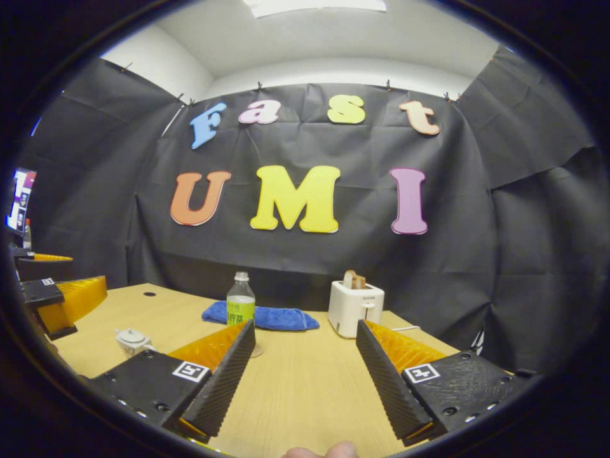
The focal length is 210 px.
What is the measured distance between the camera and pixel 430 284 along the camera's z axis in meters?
0.661

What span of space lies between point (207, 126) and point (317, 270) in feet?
3.915

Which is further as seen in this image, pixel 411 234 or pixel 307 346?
pixel 411 234

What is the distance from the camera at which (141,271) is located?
2.800 ft

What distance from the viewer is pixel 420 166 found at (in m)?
0.740

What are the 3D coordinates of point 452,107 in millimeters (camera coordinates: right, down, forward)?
(827, -796, 714)

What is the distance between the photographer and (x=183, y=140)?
3.419ft

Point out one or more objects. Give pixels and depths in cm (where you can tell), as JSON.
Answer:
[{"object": "bottle", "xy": [241, 302], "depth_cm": 38.2}, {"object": "teapot", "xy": [132, 341]}]

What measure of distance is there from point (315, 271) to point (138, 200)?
117.5 centimetres

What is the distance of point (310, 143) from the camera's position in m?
0.885

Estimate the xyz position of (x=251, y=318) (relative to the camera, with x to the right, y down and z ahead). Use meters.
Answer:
(-0.117, 0.216, 0.386)

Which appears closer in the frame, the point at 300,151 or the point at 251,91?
the point at 300,151

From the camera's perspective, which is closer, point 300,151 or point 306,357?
point 306,357

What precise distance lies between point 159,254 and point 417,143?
143.6 centimetres

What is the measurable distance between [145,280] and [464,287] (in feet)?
5.190

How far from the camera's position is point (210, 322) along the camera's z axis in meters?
0.534

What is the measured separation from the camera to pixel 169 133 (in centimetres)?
108.0

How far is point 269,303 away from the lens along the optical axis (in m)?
0.777
